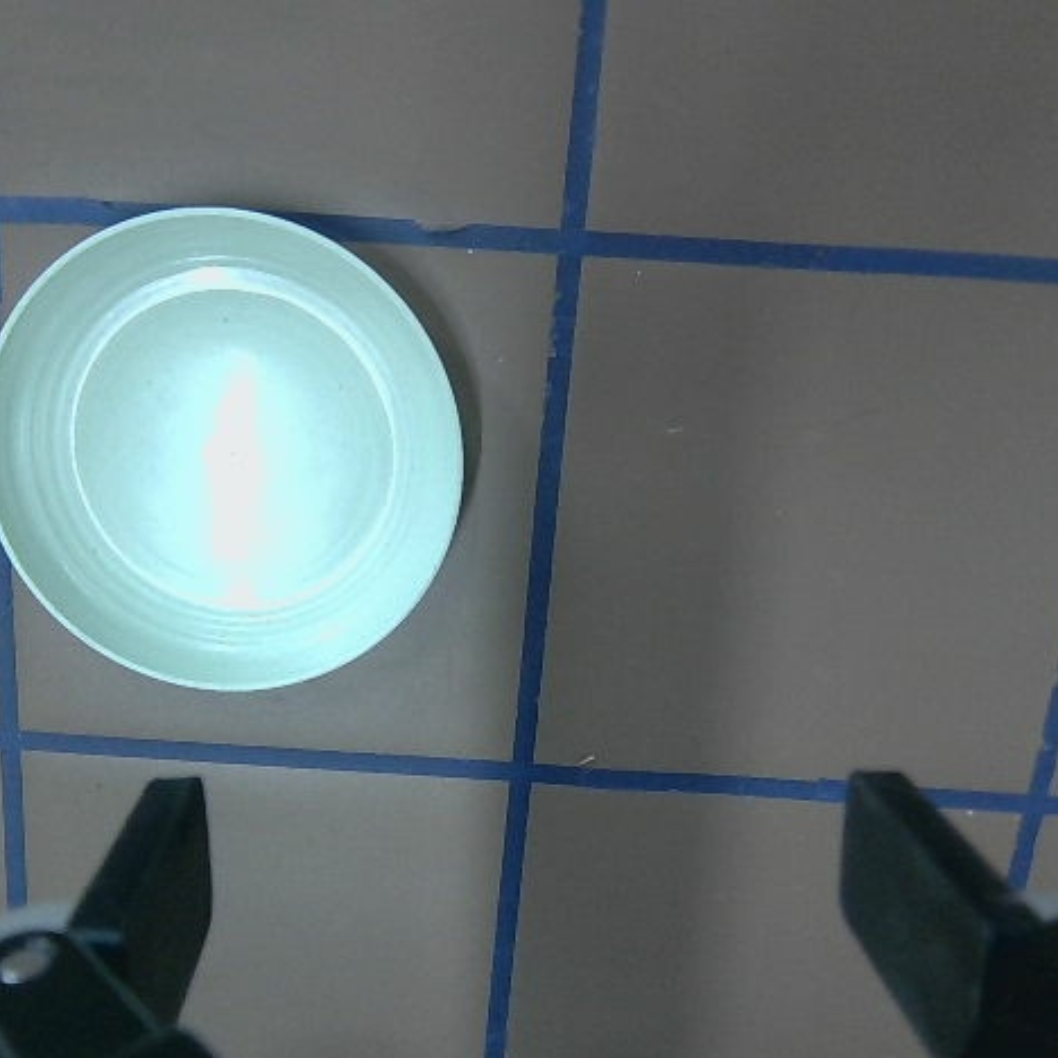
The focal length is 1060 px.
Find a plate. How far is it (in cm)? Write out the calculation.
Position in the image: (220, 453)
Opposite edges: (220, 209), (220, 688)
Apparent size = 688 − 209 = 479 px
Physical size ≈ 20.0 cm
Distance = focal length × physical size / apparent size = 1060 × 20.0 / 479 = 44.3 cm
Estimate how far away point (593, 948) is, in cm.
51.9
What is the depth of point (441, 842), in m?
0.51
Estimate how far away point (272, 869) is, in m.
0.51
